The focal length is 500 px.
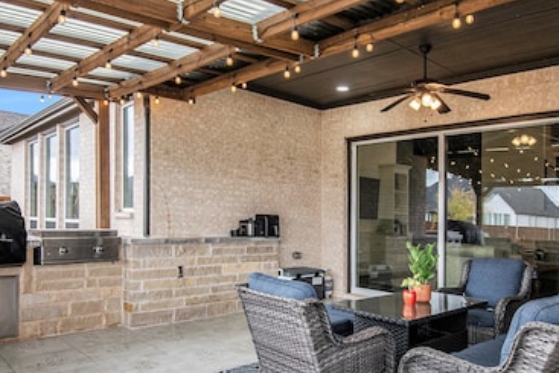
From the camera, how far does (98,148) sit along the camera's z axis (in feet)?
21.7

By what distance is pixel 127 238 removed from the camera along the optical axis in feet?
19.2

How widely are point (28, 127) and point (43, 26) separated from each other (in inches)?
227

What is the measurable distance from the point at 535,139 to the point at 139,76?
4591 millimetres

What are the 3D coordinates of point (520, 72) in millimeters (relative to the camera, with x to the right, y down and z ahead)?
(2748, -1298, 5603)

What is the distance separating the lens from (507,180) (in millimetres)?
5838

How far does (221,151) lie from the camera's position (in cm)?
662

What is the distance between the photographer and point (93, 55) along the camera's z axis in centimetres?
500

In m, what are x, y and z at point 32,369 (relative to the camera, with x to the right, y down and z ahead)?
(-2.07, 1.54, 4.21)

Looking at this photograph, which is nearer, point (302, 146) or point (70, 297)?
point (70, 297)

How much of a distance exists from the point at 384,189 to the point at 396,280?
53.0 inches

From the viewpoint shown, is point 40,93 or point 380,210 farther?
point 380,210

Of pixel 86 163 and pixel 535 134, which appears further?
pixel 86 163

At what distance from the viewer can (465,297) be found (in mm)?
4373

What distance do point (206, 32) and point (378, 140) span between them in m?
3.82

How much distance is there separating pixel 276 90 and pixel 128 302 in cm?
341

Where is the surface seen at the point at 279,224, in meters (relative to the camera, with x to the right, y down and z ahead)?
(0.01, 0.55, 7.14)

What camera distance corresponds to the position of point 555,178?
17.7ft

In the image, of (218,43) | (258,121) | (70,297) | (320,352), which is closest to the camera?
(320,352)

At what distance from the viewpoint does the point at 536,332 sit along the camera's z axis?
218 centimetres

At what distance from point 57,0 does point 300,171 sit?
4.65 metres

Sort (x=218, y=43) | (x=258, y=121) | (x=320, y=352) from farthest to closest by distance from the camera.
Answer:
(x=258, y=121) → (x=218, y=43) → (x=320, y=352)

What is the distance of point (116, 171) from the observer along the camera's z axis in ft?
21.5
